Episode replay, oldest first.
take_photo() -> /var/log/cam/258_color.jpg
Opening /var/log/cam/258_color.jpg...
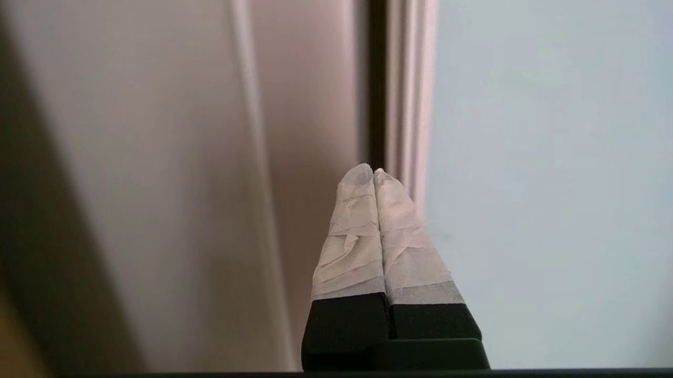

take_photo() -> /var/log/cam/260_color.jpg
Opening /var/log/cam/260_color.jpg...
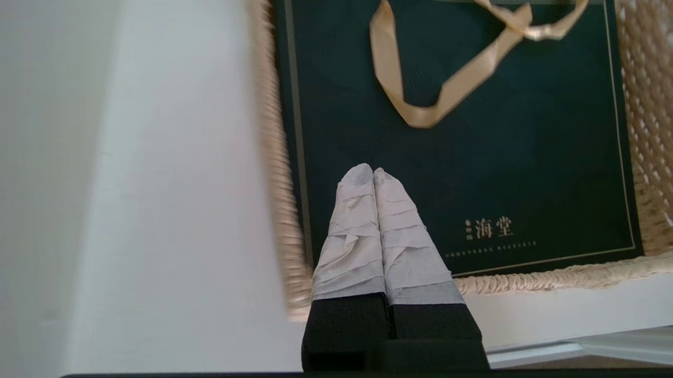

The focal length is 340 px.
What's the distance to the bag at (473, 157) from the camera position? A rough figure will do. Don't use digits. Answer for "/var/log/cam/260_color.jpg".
Three hundred one millimetres
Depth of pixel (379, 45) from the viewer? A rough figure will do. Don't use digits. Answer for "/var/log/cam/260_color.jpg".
Two hundred ninety-eight millimetres
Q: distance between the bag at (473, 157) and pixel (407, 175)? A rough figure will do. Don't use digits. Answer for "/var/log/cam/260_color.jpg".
Sixty-five millimetres
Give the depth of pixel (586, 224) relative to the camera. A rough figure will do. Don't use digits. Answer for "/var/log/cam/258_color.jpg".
Two hundred twenty-two millimetres
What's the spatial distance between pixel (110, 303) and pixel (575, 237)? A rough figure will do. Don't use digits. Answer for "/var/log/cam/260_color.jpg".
Three hundred eighty-seven millimetres
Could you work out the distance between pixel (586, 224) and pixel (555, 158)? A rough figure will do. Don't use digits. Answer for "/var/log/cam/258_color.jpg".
Fifty-six millimetres
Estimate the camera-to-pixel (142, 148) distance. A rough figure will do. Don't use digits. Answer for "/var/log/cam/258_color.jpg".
One hundred seventy-three millimetres
